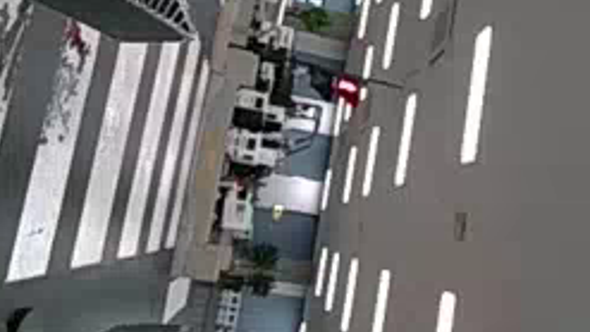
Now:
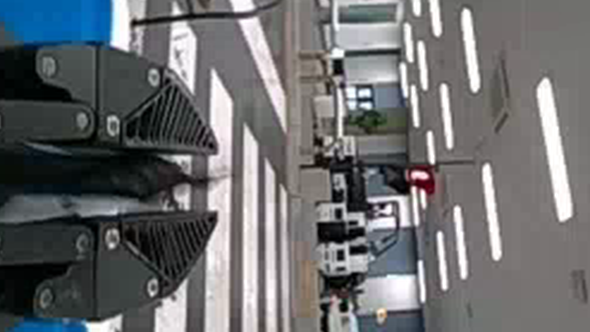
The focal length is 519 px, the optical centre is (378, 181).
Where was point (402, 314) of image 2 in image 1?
[300, 215]
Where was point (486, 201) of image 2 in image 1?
[403, 129]
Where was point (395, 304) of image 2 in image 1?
[295, 205]
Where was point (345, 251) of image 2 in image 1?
[256, 142]
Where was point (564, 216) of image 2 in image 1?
[466, 160]
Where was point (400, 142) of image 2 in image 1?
[339, 48]
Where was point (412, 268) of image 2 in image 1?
[319, 175]
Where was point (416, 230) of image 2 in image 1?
[333, 139]
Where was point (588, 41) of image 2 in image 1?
[536, 2]
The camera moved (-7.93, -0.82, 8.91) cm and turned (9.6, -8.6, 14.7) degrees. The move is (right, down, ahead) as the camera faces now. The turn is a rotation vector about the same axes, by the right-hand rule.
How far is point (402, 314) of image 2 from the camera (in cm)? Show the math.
Match in image 1: (300, 215)
Lens distortion: small
With the camera's turn undone = (300, 215) rotated by (-9.6, 8.6, -14.7) degrees = (399, 312)
Disparity in x = 399 - 402 = -3 px, too small to triangulate
Depth ≈ 1210.7 cm
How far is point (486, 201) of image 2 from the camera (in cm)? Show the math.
Match in image 1: (403, 129)
Lens distortion: small
With the camera's turn undone = (403, 129) rotated by (-9.6, 8.6, -14.7) degrees = (478, 200)
Disparity in x = 478 - 486 = -8 px, too small to triangulate
Depth ≈ 682.6 cm
